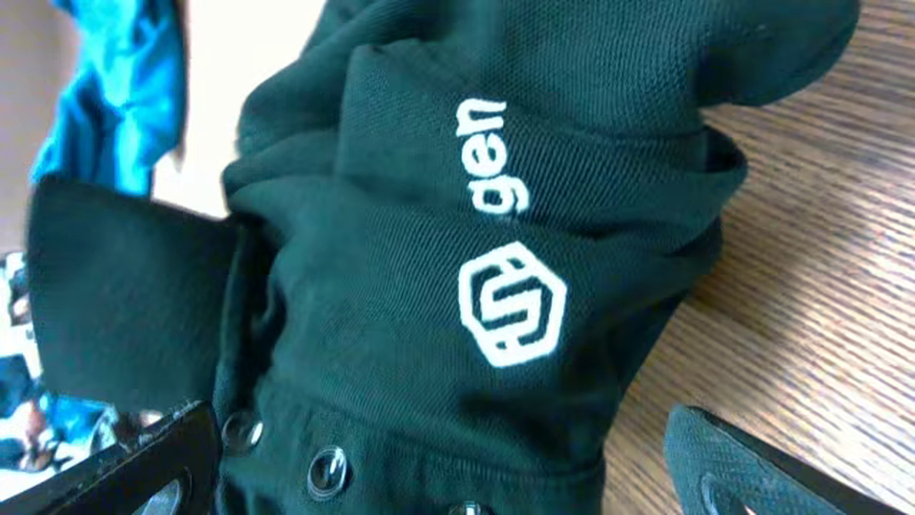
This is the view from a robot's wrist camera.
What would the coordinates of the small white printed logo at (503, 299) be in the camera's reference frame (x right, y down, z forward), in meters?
(0.010, 0.008, 0.091)
